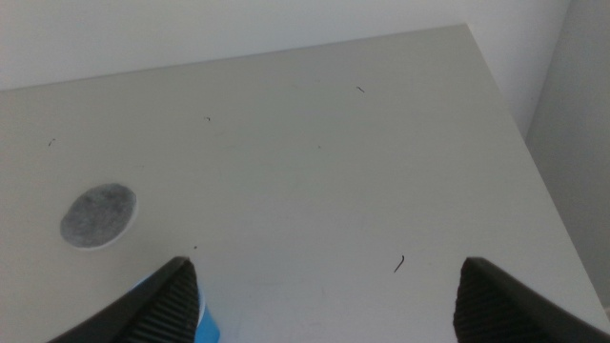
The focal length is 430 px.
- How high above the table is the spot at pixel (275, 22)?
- About 3.9 centimetres
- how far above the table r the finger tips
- About 28.0 centimetres
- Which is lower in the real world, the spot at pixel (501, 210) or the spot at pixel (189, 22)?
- The spot at pixel (501, 210)
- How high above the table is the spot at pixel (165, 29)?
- About 5.4 centimetres
